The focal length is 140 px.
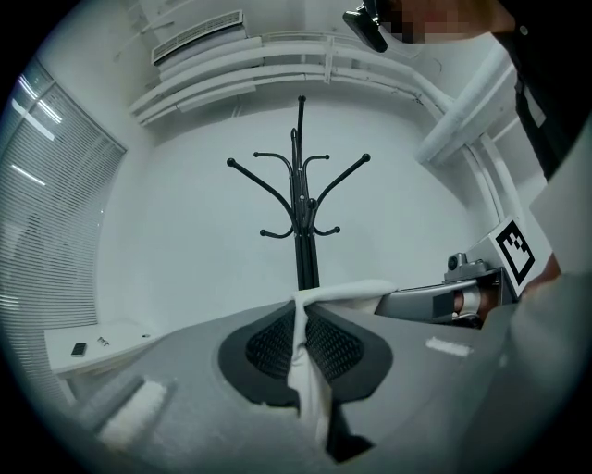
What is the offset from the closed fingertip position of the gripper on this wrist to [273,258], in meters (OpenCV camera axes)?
(-0.134, 0.080, 0.597)

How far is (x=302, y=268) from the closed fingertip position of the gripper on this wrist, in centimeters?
22.6

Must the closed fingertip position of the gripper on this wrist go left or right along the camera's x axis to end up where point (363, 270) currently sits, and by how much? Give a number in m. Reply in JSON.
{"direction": "right", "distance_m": 0.339}

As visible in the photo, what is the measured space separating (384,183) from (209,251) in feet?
3.677

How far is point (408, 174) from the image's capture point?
76.9 centimetres

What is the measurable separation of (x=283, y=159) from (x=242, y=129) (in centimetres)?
80.0

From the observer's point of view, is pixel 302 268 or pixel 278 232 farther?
pixel 278 232

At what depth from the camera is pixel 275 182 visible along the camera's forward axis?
0.784m

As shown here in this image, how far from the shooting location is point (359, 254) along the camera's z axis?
2.280 feet

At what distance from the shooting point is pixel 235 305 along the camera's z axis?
0.669 metres

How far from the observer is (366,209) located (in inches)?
28.90

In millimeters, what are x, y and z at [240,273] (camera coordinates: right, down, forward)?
(-307, 217, 698)

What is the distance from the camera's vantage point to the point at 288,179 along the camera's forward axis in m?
0.785

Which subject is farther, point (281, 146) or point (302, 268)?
point (281, 146)

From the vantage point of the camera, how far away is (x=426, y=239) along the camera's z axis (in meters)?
0.693

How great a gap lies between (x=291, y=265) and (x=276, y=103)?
1.337 metres

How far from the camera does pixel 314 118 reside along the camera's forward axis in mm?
866

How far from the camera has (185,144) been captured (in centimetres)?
90.1

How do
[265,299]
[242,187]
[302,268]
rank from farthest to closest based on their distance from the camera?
[242,187]
[265,299]
[302,268]

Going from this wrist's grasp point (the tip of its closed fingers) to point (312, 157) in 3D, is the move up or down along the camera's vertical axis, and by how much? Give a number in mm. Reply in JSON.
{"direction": "up", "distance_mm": 327}

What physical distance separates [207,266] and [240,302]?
0.909 ft

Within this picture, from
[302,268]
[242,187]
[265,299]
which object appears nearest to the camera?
[302,268]

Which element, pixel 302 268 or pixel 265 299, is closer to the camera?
pixel 302 268

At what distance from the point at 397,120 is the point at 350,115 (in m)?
0.455

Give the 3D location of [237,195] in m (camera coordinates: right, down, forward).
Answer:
(-0.358, -0.220, 0.776)

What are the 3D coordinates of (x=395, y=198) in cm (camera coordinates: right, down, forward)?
(59.6, -21.0, 74.1)

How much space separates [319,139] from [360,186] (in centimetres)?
42.2
